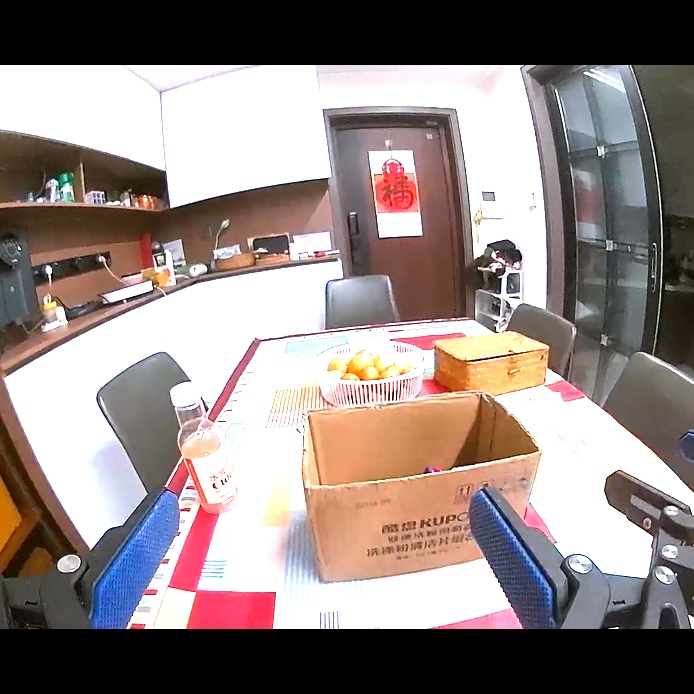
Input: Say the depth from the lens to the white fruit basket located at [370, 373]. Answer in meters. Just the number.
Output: 0.72
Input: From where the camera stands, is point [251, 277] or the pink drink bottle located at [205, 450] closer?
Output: pink drink bottle located at [205, 450]
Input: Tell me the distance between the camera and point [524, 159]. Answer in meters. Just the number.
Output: 1.86
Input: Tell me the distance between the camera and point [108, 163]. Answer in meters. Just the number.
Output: 1.31
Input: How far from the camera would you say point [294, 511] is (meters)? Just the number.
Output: 0.45
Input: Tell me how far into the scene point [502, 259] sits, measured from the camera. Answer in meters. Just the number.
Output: 2.22
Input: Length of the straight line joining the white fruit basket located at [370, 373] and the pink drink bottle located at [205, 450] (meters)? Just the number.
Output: 0.39
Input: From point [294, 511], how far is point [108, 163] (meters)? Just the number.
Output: 1.85
